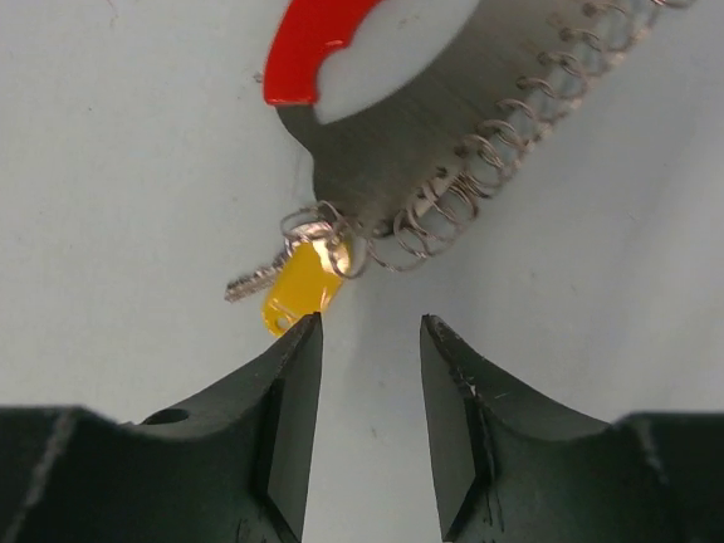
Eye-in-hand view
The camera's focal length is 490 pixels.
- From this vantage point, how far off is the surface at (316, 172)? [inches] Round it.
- 7 inches.
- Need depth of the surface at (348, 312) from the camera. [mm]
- 195 millimetres.
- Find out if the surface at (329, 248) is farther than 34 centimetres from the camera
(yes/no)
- No.
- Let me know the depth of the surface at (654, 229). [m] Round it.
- 0.17 metres.
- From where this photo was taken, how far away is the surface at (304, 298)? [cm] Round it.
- 19 centimetres.
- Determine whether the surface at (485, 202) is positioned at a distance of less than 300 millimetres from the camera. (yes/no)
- Yes.
